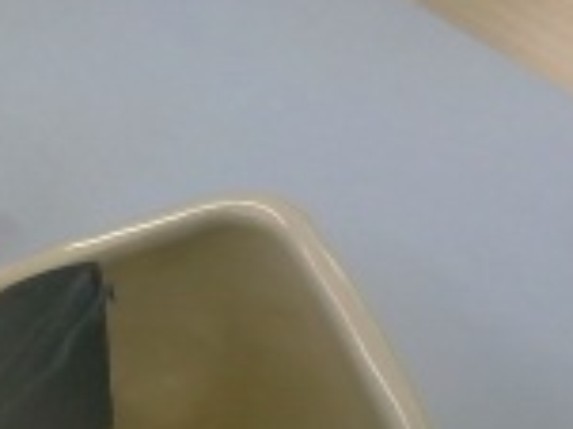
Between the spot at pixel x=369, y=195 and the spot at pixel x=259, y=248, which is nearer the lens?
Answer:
spot at pixel x=259, y=248
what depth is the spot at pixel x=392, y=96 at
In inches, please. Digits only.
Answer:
13.8
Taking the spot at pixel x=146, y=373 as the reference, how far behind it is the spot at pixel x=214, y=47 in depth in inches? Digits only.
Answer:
7.8
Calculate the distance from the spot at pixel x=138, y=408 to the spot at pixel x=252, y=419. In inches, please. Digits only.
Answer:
1.1
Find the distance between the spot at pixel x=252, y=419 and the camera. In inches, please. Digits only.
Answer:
8.1
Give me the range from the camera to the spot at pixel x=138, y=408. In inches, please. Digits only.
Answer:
7.8
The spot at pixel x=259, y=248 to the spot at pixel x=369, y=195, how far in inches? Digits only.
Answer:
6.0
